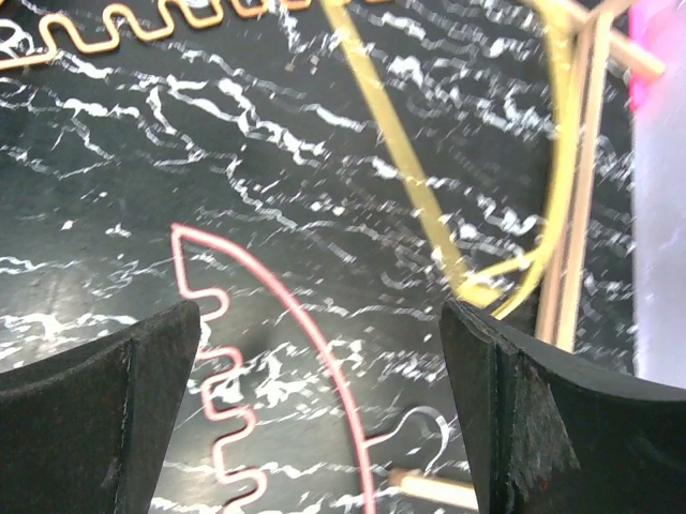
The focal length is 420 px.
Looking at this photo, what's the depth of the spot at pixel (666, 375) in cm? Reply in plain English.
47.7 cm from the camera.
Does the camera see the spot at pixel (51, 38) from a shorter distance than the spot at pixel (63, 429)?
No
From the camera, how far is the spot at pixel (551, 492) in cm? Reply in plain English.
It's roughly 7.7 cm from the lens.
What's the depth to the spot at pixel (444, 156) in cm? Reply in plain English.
It's about 44.9 cm away.
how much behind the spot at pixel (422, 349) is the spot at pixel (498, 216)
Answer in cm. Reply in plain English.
About 6.3 cm.
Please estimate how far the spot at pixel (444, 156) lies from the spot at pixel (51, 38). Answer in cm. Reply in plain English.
They're about 36.4 cm apart.
